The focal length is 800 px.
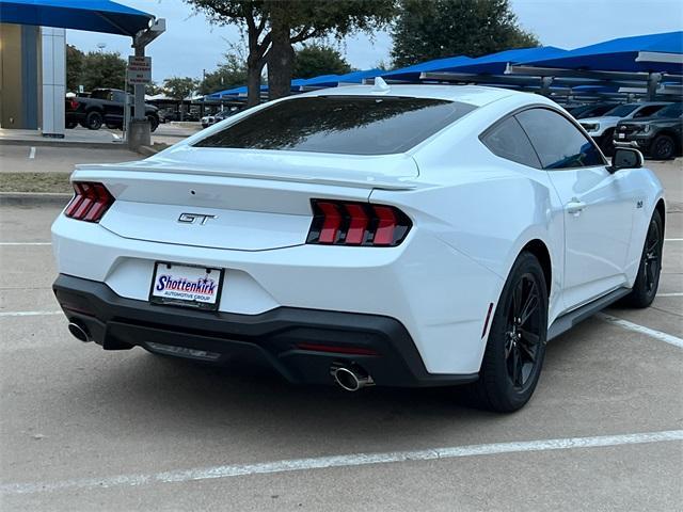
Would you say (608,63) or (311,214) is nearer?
(311,214)

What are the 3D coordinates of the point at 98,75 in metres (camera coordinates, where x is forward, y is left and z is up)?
(74.06, 22.51, 16.77)

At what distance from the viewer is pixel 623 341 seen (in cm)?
534

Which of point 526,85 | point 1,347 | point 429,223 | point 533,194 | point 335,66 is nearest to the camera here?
point 429,223

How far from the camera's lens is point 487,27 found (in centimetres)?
5150

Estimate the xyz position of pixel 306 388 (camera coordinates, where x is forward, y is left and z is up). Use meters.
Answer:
(4.24, 0.18, -0.71)

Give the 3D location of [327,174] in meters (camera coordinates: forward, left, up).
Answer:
(3.31, 0.06, 0.34)

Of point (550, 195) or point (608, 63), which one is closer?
point (550, 195)

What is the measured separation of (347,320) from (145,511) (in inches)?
40.3

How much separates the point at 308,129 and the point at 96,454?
1883mm

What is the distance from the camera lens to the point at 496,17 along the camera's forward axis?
169 feet

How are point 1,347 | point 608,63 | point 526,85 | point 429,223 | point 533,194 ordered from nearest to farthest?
point 429,223 → point 533,194 → point 1,347 → point 608,63 → point 526,85

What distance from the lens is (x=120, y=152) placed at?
70.0ft

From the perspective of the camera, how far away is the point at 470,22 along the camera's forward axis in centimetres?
5091

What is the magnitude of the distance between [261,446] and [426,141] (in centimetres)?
158

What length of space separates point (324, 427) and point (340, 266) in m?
1.01

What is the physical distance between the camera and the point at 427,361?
128 inches

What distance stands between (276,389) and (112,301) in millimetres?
1127

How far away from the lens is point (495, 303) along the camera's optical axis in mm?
3564

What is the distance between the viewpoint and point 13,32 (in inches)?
1185

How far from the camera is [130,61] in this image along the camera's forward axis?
67.9 ft

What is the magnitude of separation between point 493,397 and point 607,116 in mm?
22835

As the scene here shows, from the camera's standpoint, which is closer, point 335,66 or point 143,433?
point 143,433
